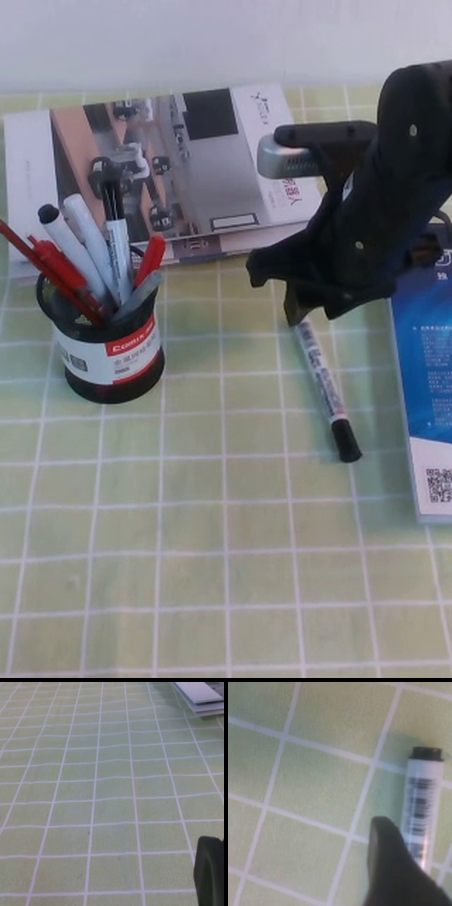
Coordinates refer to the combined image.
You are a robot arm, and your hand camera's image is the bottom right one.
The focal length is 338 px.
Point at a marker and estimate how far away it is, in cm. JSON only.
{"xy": [423, 805], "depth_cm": 16.8}
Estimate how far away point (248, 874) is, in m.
0.197
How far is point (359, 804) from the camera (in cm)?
18.0
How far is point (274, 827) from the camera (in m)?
0.191
